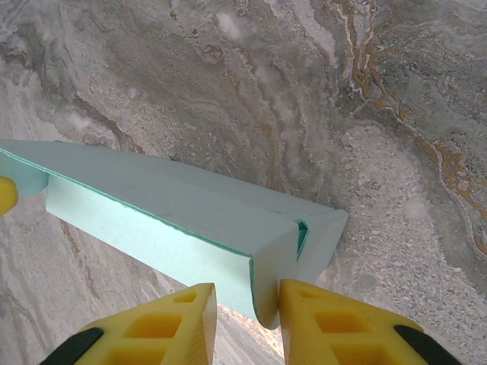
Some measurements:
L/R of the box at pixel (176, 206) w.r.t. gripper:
left
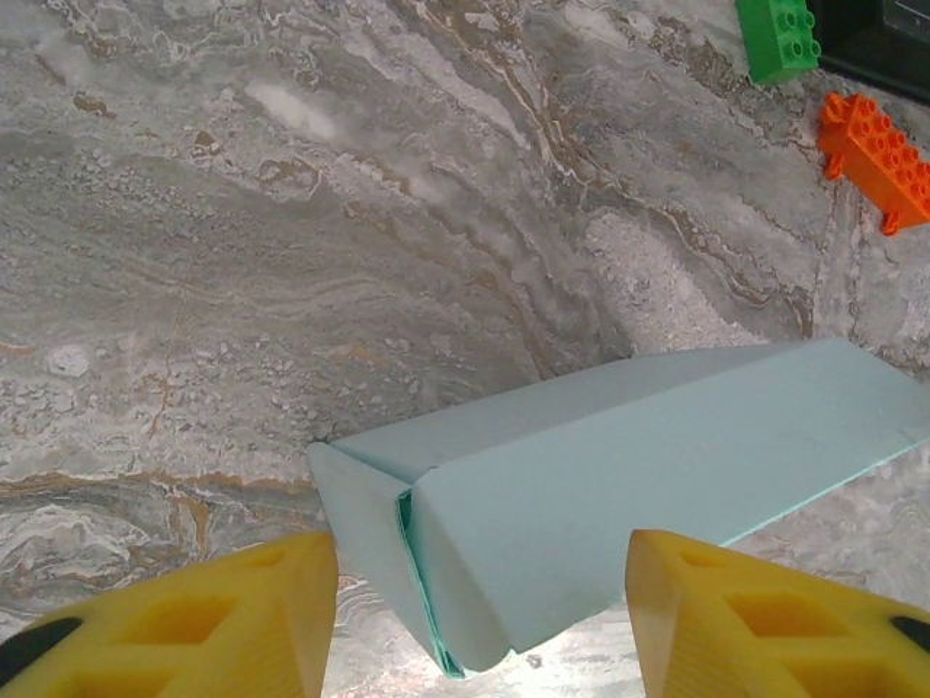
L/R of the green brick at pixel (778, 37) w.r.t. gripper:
right
